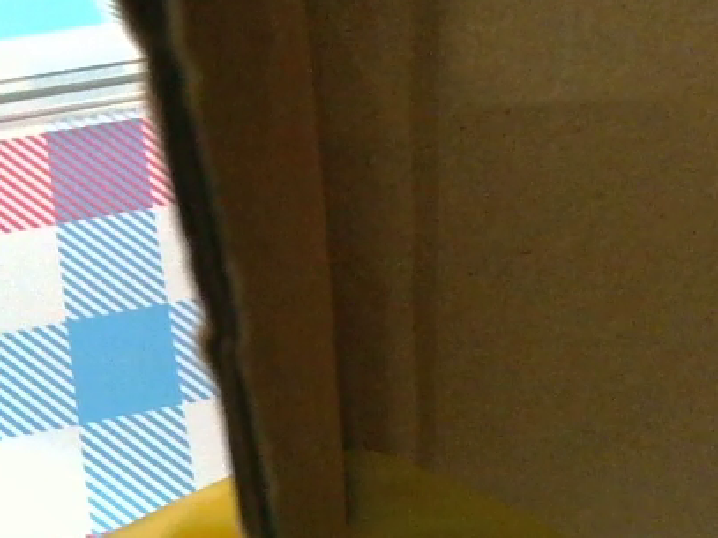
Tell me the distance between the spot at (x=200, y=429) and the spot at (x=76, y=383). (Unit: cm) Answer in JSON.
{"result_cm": 11.2}
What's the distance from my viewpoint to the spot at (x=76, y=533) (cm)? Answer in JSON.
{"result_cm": 55.8}
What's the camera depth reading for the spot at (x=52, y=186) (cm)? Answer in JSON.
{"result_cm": 60.3}
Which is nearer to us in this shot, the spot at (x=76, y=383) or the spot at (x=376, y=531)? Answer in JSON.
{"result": "spot at (x=376, y=531)"}
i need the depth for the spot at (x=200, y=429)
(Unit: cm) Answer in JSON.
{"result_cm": 58.2}
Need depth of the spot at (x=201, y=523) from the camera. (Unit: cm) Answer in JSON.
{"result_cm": 7.2}
